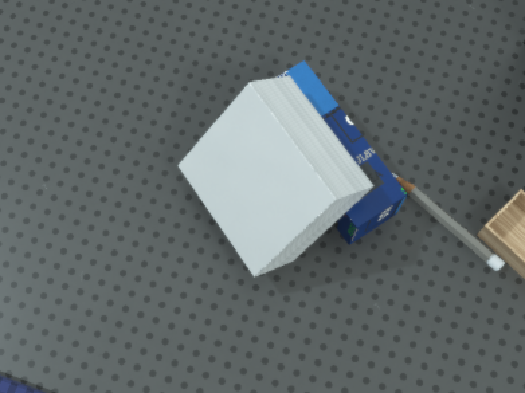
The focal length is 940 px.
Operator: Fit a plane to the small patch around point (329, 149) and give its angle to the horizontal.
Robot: 41 degrees
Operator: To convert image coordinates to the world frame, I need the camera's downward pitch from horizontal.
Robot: 72 degrees
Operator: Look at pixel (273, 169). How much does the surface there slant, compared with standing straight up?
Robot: 41 degrees
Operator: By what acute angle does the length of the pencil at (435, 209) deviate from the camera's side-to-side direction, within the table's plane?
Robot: 44 degrees
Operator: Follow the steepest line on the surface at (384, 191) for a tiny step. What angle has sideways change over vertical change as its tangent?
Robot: 90 degrees
